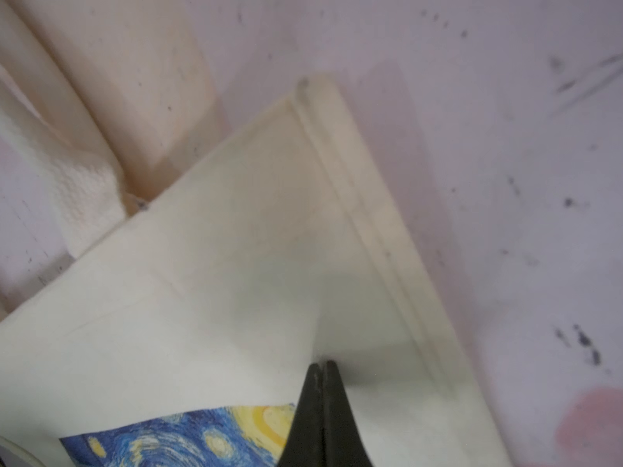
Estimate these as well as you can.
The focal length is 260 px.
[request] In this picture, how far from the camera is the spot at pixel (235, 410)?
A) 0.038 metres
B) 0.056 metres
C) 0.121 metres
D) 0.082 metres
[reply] C)
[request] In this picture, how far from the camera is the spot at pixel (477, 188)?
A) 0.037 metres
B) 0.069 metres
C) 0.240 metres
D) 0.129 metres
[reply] B)
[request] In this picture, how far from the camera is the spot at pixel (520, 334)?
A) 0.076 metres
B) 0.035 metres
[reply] A)
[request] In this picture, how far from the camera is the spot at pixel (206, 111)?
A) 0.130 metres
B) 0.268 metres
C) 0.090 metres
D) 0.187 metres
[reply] C)
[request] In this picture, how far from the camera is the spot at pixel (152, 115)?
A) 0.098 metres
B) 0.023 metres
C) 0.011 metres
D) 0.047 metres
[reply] A)
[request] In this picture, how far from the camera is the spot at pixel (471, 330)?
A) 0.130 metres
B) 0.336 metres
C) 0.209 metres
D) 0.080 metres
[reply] D)
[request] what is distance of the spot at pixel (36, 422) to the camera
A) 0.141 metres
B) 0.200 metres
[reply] B)
